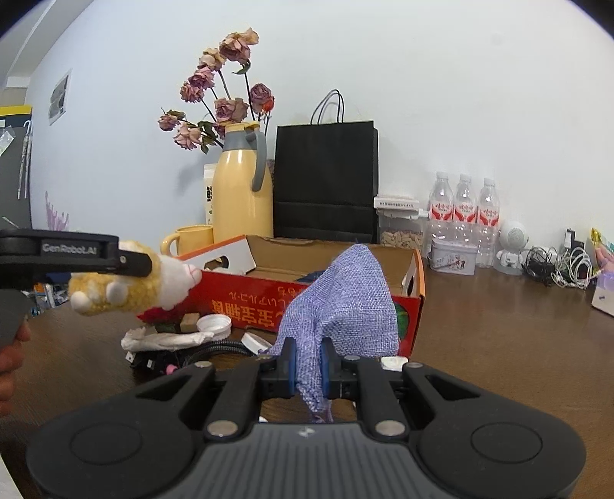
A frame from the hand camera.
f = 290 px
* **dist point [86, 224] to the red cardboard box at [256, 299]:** 1523 mm
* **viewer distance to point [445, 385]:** 76 mm
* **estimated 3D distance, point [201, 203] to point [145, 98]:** 587 mm
